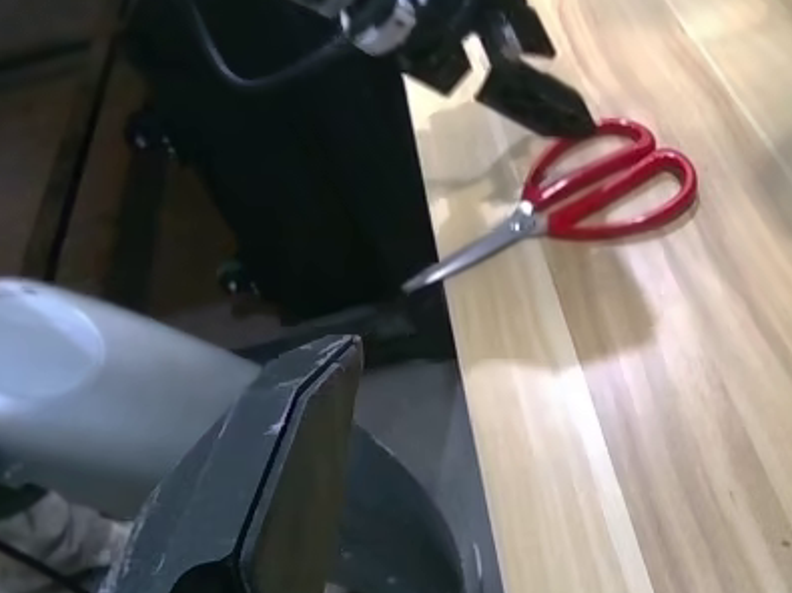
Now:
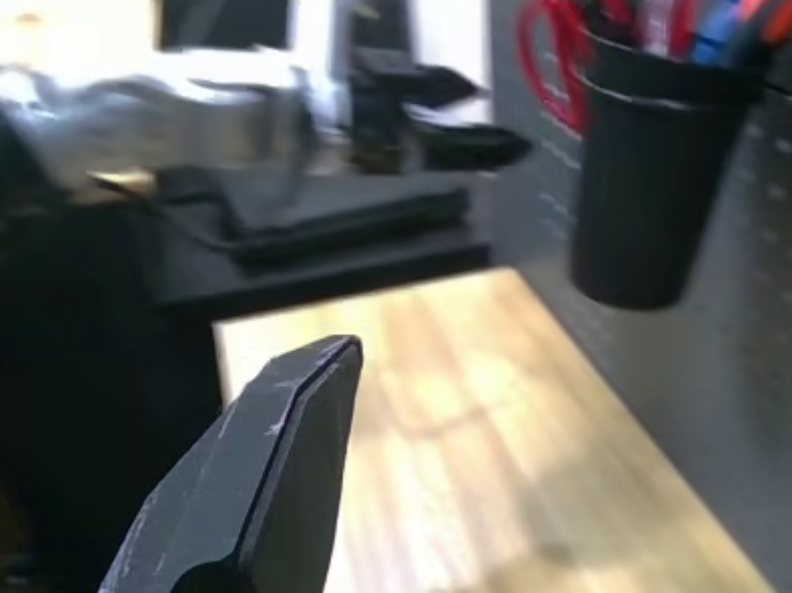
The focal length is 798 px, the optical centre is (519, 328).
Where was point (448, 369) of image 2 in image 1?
[660, 22]
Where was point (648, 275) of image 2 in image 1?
out of view
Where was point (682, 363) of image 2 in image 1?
out of view
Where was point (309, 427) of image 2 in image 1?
on the gripper
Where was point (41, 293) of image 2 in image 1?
out of view
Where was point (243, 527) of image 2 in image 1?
on the gripper
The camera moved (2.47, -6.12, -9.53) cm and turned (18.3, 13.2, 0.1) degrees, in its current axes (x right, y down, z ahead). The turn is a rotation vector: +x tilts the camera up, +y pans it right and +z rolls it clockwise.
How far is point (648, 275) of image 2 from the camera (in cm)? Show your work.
Match in image 1: out of view, so can't triangulate
Depth ~ 35.9 cm
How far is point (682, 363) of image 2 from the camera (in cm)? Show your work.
Match in image 1: out of view, so can't triangulate
Depth ~ 52.7 cm
